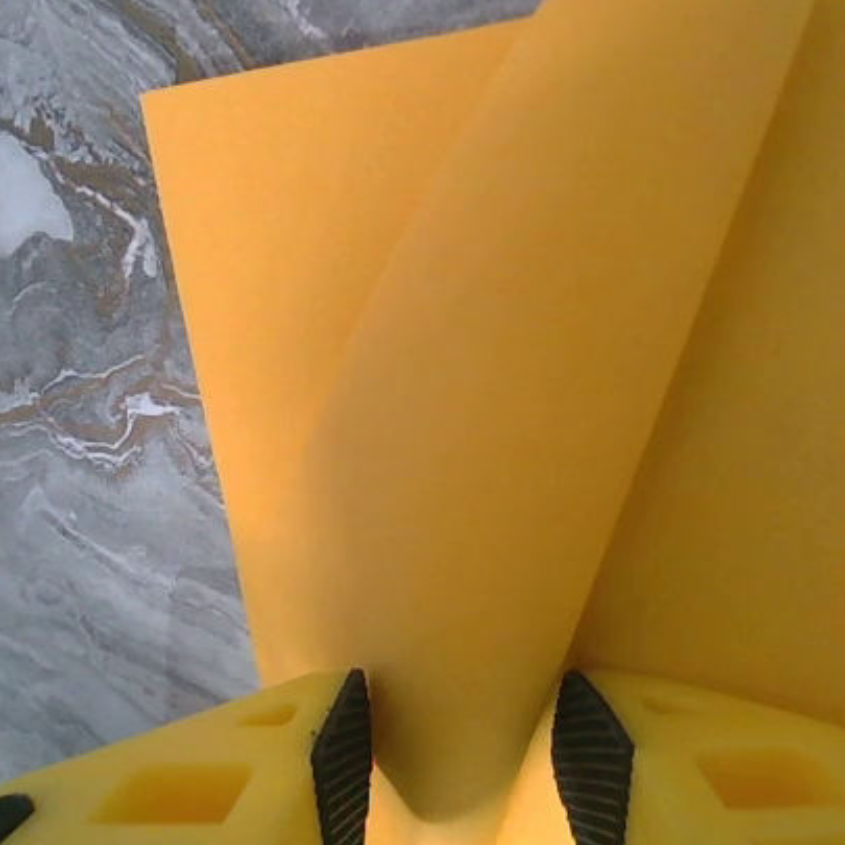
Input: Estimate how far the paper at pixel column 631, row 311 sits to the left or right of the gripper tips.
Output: right: 0.014 meters
